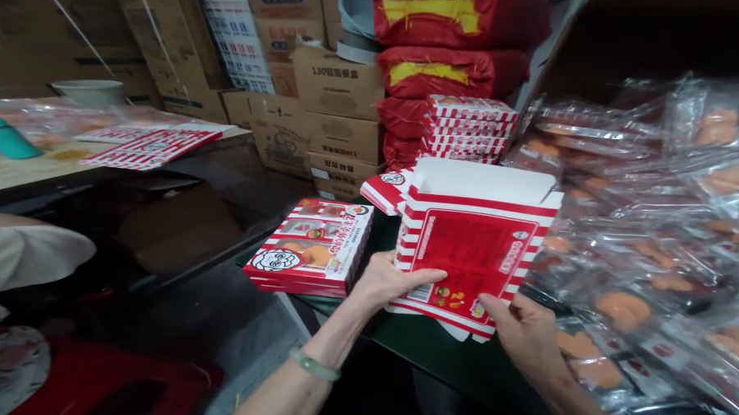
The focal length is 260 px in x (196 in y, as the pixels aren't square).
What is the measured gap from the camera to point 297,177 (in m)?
1.996

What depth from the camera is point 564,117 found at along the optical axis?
0.550 metres

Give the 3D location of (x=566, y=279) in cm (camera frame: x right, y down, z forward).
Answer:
(32.0, 15.4, 36.9)

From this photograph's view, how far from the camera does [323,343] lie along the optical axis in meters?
0.247

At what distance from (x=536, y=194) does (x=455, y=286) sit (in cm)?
15.1

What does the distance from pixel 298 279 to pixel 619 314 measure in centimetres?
44.4

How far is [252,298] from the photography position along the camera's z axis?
121.6 centimetres

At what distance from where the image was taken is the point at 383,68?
112.6 cm

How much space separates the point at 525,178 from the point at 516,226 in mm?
57

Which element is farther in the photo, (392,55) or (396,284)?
(392,55)

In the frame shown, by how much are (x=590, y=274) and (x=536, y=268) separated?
0.253 ft

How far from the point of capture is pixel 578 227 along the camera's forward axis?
1.457 ft

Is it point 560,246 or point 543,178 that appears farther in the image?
point 560,246

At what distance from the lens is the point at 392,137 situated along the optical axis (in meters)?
1.398

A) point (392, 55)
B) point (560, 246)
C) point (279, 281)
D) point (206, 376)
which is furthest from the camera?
point (392, 55)

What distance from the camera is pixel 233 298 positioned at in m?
1.208

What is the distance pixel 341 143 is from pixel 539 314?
1522 millimetres

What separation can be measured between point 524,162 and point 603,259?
0.316 m

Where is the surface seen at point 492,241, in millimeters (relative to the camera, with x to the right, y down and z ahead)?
(119, 43, 234)

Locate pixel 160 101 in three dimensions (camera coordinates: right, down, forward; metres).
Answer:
(-1.501, -1.010, 2.216)

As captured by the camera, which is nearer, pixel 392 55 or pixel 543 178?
pixel 543 178

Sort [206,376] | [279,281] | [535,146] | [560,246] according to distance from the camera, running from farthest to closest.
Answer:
[206,376]
[535,146]
[560,246]
[279,281]

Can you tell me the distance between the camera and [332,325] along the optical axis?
10.16 inches
